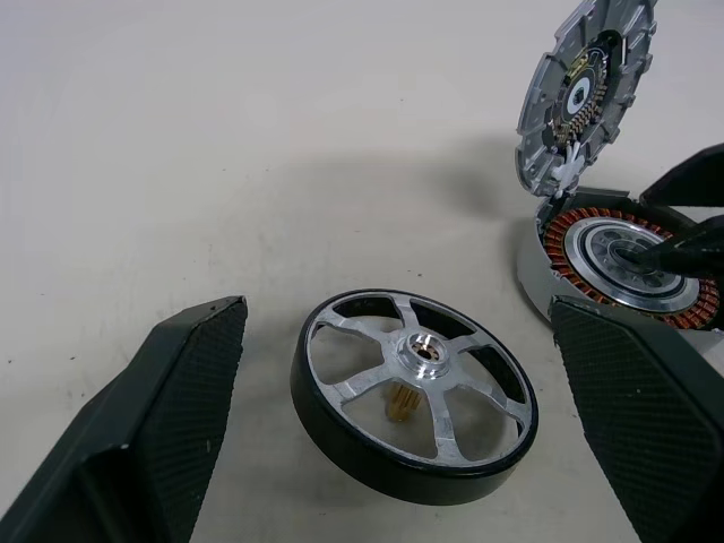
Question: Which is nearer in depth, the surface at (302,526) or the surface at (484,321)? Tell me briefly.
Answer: The surface at (302,526) is closer.

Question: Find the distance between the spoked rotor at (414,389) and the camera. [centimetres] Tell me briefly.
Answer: Maybe 14.2 cm.

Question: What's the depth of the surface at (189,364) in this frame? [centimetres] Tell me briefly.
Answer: Roughly 7.1 cm.

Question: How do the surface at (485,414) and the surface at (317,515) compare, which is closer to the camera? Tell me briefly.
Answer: Should be the surface at (317,515).

